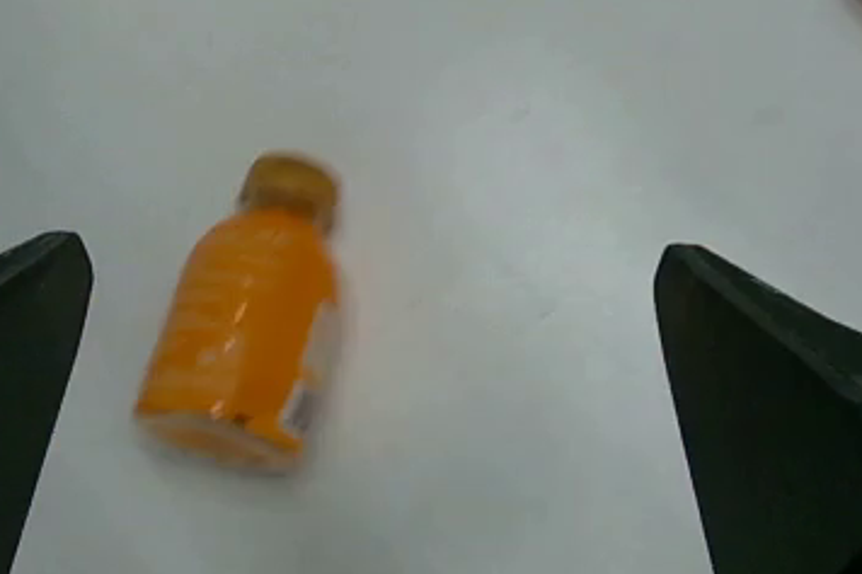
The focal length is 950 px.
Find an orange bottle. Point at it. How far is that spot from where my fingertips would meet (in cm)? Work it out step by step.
Where the fingertips would meet: at (369, 268), depth ≈ 14.9 cm
Orange bottle: at (240, 371), depth ≈ 34.0 cm
Ahead = object depth - fingertip depth = 34.0 - 14.9 = 19.1 cm
Right of the fingertips ≈ -5.4 cm
Down from the fingertips ≈ 5.8 cm
Straight-line distance = √(ahead² + right² + down²) = √(19.1² + (-5.4)² + 5.8²) = 20.7 cm
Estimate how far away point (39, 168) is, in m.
0.443
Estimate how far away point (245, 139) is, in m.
0.442
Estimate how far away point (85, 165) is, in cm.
44.2
